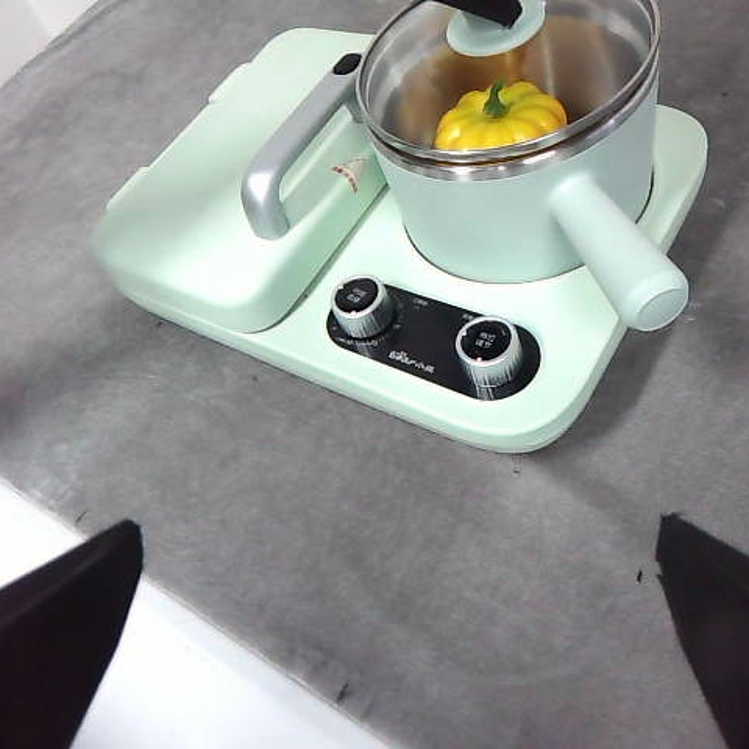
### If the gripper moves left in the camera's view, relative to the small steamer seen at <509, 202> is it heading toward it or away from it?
Away from it

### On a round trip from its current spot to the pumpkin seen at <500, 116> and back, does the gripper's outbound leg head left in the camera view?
No

